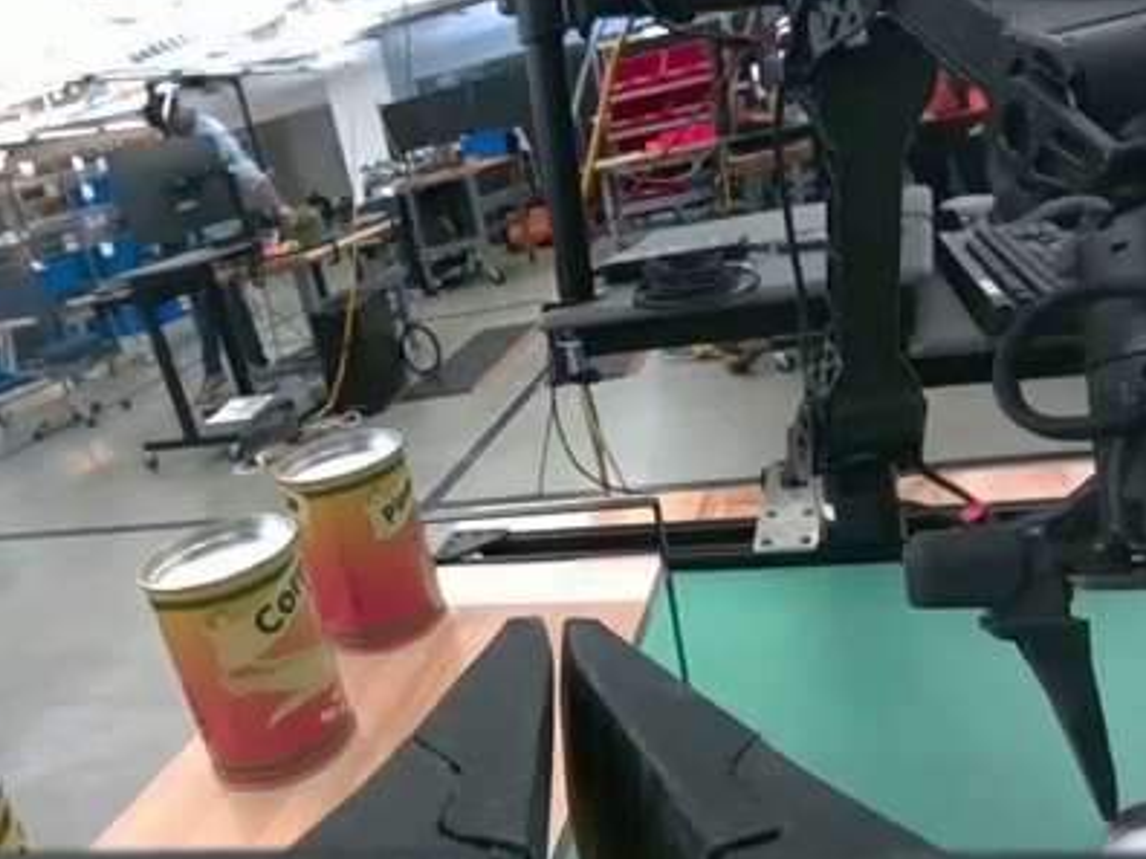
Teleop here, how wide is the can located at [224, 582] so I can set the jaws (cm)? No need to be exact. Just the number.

6

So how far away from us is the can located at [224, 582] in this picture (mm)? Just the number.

363

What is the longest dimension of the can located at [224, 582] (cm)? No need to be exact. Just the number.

11

